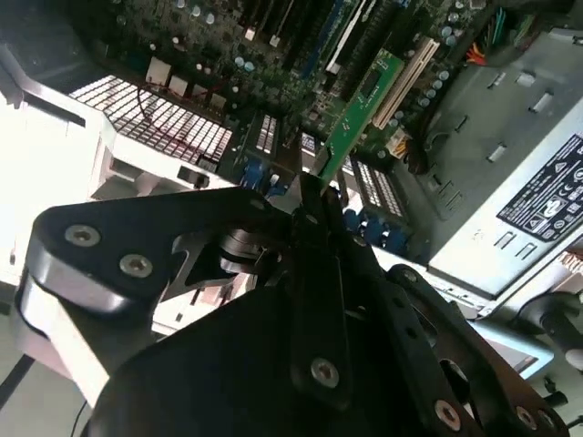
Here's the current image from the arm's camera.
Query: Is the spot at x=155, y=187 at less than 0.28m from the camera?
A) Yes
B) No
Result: B
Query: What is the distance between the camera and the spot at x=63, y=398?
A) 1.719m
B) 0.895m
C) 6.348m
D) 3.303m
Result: A
